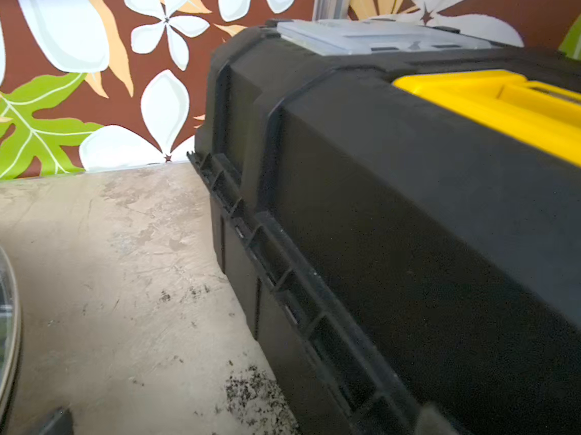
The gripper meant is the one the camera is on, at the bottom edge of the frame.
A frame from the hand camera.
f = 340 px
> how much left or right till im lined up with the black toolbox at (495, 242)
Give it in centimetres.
5.9 cm to the right
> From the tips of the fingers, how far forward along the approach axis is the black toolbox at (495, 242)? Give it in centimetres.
0.9 cm
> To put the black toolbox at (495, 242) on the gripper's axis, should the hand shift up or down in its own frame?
up
